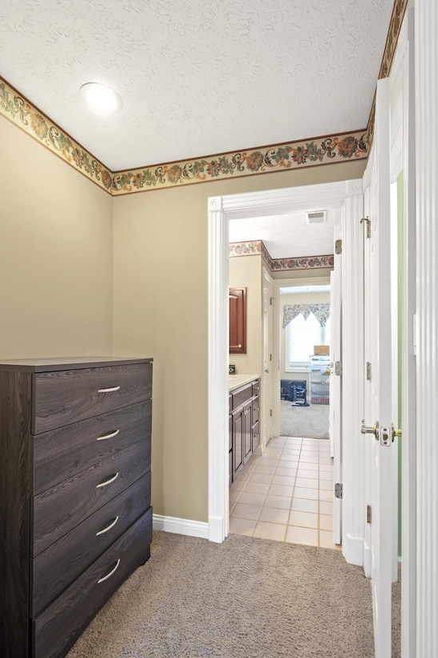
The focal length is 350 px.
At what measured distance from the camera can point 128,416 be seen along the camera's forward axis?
1884mm

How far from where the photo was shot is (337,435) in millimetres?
2341

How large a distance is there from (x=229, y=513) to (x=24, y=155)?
269 centimetres

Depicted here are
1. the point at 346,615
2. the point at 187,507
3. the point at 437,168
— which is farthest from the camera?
the point at 187,507

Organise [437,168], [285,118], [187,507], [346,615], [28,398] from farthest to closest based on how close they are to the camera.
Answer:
[187,507]
[285,118]
[346,615]
[28,398]
[437,168]

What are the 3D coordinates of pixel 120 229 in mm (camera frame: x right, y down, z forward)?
(-708, -720, 2591)

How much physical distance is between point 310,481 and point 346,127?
2.94 metres

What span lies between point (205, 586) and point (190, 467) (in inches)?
27.2

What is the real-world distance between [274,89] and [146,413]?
1.83 metres

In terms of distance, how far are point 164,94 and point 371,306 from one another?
1.45 meters

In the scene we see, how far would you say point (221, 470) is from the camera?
2287mm

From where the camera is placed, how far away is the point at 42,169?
6.45 feet

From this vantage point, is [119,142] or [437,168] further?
[119,142]

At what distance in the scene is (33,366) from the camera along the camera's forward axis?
1297 mm

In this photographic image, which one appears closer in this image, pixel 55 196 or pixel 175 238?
pixel 55 196

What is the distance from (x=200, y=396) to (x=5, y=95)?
1892 millimetres

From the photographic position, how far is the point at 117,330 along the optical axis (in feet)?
8.48

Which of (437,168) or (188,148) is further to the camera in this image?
(188,148)

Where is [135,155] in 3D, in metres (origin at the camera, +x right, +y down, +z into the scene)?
(-0.54, -1.14, 2.37)

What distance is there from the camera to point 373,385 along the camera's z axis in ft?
5.29

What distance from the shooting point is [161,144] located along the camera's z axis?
2237 mm

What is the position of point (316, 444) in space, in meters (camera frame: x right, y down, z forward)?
(1.34, 1.58, 4.71)

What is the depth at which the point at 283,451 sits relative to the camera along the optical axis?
4.35 meters
